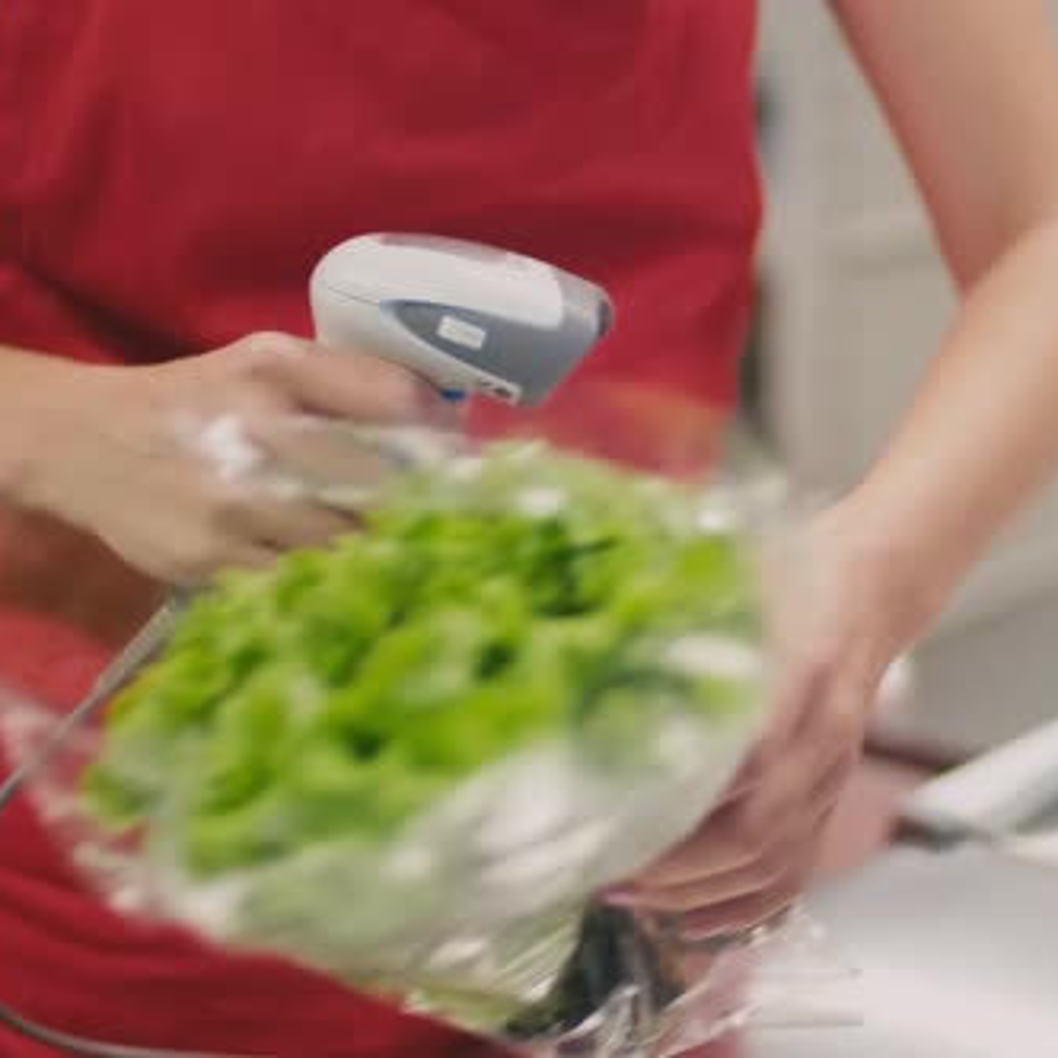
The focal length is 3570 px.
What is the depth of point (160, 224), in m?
1.435
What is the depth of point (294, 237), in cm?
144.5
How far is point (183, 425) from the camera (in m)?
1.217
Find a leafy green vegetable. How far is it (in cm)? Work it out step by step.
Pixel: (428, 661)
Opposite edges: (84, 788), (740, 540)
Span in the image = √((740 - 84)² + (788 - 540)²) = 701 px
True span ≈ 20.3 cm
Depth = focal length × true span / span in the image = 3570 × 20.3 / 701 = 103.4 cm
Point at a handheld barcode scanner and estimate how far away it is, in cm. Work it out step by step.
Pixel: (460, 313)
Opposite edges: (310, 285), (600, 339)
Span in the image = √((600 - 310)² + (339 - 285)²) = 295 px
True span ≈ 9.9 cm
Depth = focal length × true span / span in the image = 3570 × 9.9 / 295 = 119.8 cm
